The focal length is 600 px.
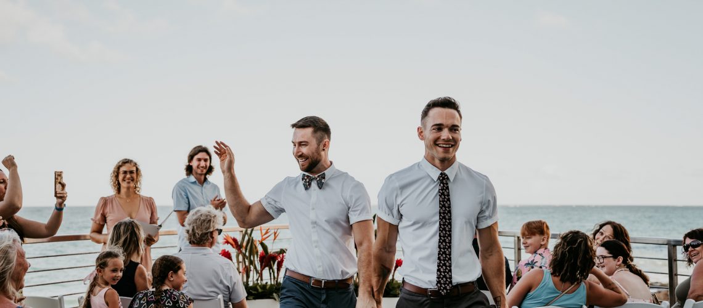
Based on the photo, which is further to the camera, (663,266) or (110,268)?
(663,266)

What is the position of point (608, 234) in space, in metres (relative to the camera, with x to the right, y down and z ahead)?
(1.77, 0.55, 4.13)

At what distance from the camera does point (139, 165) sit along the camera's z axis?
4.96 m

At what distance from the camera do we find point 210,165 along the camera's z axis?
513 cm

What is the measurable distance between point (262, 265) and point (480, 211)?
11.9 feet

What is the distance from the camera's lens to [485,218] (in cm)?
230

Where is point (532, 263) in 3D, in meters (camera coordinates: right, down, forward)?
(1.24, 0.76, 4.14)

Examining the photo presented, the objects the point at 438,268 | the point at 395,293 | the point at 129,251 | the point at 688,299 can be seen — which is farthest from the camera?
the point at 395,293

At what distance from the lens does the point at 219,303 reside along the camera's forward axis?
3070mm

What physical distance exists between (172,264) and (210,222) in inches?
18.4

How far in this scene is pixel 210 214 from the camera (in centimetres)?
345

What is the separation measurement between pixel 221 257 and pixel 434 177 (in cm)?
156

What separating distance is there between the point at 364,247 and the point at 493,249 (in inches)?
23.6

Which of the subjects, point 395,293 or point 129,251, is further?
point 395,293

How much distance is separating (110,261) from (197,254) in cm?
45

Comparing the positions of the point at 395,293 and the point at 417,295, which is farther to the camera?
the point at 395,293

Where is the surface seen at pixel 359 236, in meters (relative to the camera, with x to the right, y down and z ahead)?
(0.03, 0.37, 2.72)

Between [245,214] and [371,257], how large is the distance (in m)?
0.65

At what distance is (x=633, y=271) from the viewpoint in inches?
145

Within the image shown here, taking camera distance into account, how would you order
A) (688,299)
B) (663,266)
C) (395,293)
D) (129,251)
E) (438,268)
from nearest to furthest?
(438,268) < (688,299) < (129,251) < (395,293) < (663,266)

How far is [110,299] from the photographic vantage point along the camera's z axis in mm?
2982

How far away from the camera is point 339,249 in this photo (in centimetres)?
276

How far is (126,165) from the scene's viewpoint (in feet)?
15.8
